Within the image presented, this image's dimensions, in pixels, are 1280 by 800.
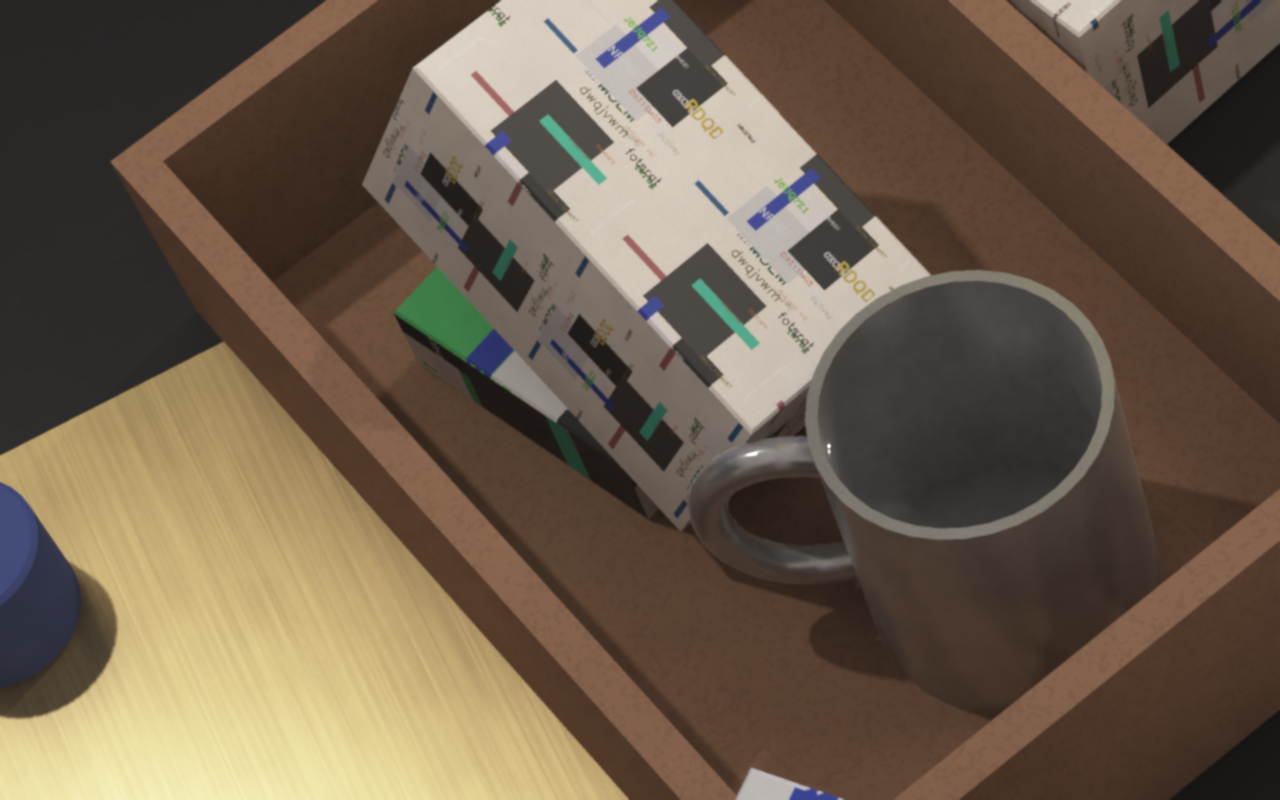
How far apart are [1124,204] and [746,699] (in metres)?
0.16

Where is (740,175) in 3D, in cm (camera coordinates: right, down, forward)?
(2.5, -5.6, 108.5)

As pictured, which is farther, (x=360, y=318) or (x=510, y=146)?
(x=360, y=318)

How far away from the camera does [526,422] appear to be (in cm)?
116.2

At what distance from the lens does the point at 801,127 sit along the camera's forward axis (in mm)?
1206

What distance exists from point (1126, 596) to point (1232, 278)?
83mm

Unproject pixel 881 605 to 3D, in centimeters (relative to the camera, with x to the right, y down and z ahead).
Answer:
(5.9, 5.1, 107.8)

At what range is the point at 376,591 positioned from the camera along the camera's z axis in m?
1.16

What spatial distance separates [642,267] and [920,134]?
0.15 meters

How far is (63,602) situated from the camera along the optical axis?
116.8cm

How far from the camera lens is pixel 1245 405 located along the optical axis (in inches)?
44.52

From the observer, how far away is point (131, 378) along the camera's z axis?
121.7 cm

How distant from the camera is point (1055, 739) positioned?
1.02 meters

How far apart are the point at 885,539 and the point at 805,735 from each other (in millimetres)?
93

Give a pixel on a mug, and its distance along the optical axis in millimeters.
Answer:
(960, 450), 1125 millimeters

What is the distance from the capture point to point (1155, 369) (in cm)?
114.2

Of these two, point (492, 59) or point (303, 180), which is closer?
point (492, 59)
